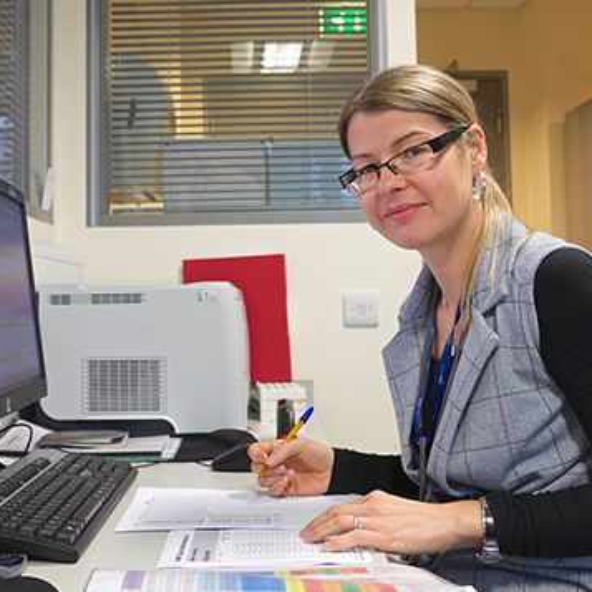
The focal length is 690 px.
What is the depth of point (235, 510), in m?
1.00
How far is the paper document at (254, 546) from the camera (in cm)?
79.9
